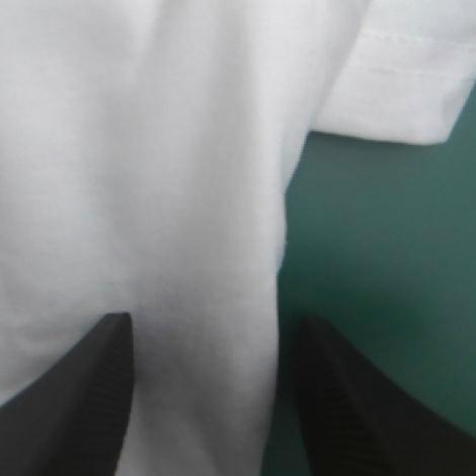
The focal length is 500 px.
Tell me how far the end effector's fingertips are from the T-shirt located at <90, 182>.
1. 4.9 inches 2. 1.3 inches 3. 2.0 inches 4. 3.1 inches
3.
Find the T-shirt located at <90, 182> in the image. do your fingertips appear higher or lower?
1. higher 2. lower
2.
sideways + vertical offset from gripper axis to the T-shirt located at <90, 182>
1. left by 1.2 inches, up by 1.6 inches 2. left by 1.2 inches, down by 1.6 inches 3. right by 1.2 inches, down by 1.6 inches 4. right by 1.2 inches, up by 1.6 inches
1.
